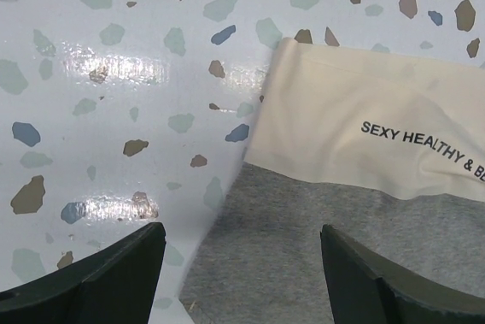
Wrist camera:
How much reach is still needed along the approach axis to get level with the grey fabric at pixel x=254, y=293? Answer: In the gripper's forward direction, the gap from the tips to the grey fabric at pixel x=254, y=293 measures 0.9 cm.
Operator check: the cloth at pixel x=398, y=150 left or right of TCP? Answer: To line up with the cloth at pixel x=398, y=150, the gripper must shift right.
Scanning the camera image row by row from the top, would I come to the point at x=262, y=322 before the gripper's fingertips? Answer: No.
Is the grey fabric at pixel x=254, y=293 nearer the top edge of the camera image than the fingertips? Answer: No.
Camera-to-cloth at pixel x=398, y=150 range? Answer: The distance between the lens and the cloth at pixel x=398, y=150 is 21.0 cm.
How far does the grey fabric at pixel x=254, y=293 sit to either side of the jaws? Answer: The side offset from the fingertips to the grey fabric at pixel x=254, y=293 works out to 0.4 cm right.
